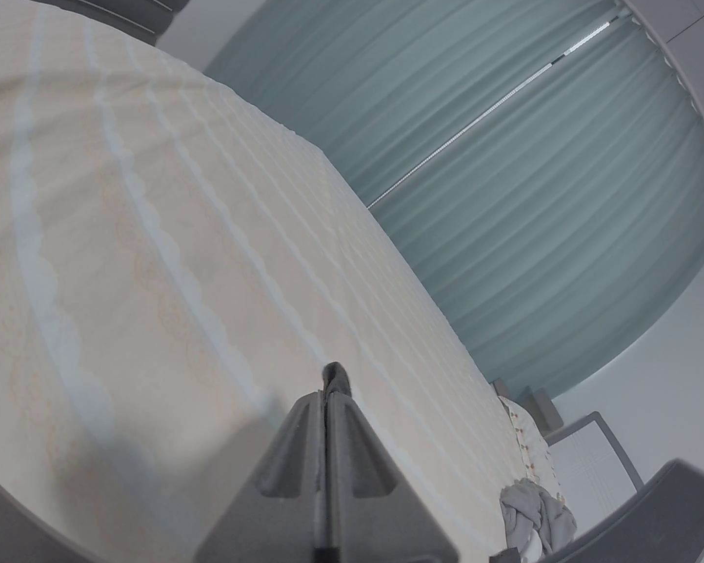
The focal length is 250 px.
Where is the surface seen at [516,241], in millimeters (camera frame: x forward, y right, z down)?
(1222, 873, -199)

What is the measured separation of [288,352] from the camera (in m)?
0.179

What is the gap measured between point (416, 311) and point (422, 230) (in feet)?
2.560

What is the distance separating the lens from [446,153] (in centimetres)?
119.1

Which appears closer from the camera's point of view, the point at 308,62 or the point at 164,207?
the point at 164,207

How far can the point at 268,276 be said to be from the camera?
212 millimetres

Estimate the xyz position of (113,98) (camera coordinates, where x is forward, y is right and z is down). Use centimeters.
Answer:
(13.9, -21.9, -17.2)

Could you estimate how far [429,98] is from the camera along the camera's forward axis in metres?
1.129

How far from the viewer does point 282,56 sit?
1.226 metres

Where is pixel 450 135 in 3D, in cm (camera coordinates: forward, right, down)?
(116.3, 52.2, -73.9)

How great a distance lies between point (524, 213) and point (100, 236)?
5.045ft

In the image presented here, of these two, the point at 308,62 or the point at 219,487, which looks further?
the point at 308,62

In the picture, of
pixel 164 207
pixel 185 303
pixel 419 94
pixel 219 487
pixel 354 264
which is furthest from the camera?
pixel 419 94

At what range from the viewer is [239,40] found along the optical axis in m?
1.240

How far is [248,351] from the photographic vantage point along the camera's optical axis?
0.489ft

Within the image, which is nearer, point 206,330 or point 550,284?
point 206,330

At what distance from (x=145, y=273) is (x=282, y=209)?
0.227 metres

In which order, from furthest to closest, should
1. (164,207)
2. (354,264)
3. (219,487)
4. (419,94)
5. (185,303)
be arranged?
1. (419,94)
2. (354,264)
3. (164,207)
4. (185,303)
5. (219,487)

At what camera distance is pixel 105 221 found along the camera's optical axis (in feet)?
0.332

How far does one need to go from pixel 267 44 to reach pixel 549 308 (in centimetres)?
239.1

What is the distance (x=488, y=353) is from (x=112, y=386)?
165.1 cm

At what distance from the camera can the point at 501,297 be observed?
130.8 cm

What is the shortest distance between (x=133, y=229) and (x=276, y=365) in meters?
0.127
